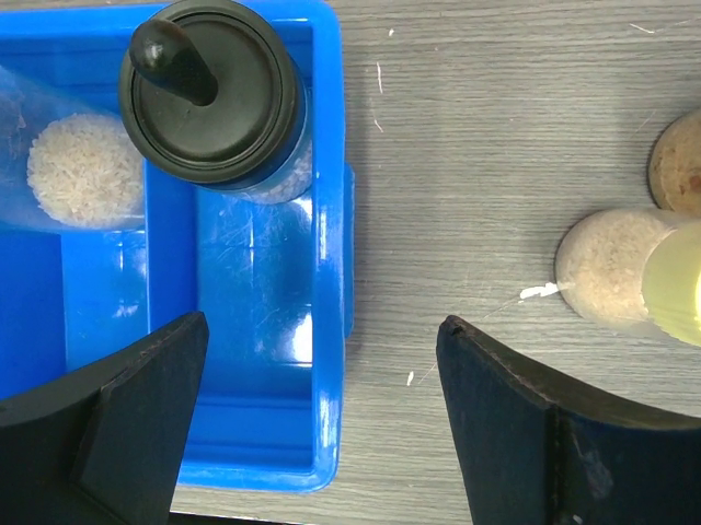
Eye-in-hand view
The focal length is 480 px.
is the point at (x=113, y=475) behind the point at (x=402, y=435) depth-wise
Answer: No
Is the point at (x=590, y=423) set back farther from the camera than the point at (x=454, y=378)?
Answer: No
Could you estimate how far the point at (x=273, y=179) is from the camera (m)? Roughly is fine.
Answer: 0.19 m
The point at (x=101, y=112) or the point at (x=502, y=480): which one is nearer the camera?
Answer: The point at (x=502, y=480)
